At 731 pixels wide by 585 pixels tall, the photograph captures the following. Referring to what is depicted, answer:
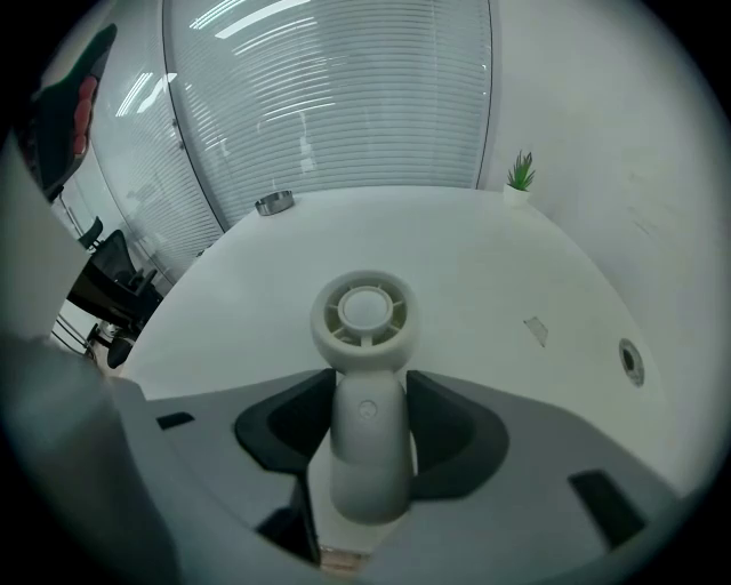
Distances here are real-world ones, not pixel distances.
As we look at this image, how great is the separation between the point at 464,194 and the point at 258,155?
0.670 m

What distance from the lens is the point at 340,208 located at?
34.7 cm

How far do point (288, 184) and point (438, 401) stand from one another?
0.713m

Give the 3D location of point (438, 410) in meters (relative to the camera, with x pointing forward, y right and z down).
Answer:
(0.062, 0.030, 0.054)

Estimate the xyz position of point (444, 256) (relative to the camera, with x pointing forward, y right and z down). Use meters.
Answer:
(0.207, 0.096, -0.039)

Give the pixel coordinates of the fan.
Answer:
(363,317)

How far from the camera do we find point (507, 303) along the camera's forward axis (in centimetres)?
14.9

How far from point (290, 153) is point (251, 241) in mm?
396

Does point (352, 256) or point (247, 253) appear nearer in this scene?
point (352, 256)

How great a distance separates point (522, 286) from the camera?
0.530 feet

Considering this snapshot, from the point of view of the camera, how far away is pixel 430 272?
189 millimetres

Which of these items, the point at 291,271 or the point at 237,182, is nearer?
the point at 291,271

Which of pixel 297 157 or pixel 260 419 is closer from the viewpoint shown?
pixel 260 419

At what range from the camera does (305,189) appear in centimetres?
55.2

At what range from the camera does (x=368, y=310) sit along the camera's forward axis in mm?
102

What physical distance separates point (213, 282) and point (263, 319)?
0.478 feet

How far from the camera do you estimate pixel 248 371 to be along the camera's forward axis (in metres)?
0.123

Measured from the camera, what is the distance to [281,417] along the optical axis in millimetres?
52
